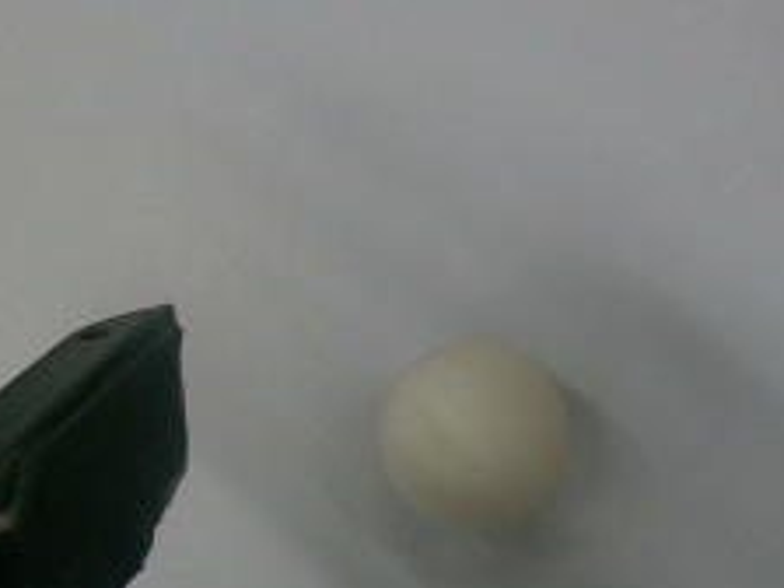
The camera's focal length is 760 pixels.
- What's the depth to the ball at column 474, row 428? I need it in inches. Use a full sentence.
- Looking through the camera, the ball at column 474, row 428 is about 5.9 inches away.
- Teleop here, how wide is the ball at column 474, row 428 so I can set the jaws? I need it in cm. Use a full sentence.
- Side to side, the width of the ball at column 474, row 428 is about 3.9 centimetres.
